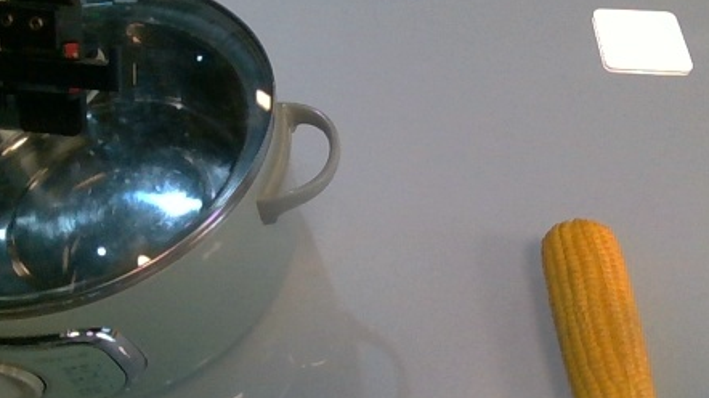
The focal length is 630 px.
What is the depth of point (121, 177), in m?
0.462
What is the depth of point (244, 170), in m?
0.327
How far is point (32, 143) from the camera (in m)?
0.433
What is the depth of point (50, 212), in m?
0.430
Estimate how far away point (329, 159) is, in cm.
34.9
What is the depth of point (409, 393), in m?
0.408
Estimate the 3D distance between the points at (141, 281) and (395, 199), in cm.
21.7
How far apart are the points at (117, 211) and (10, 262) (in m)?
0.072
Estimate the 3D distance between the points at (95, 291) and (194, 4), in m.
0.223
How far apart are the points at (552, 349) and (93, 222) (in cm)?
31.8
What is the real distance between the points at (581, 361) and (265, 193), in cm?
21.6
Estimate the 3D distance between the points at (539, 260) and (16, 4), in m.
0.341
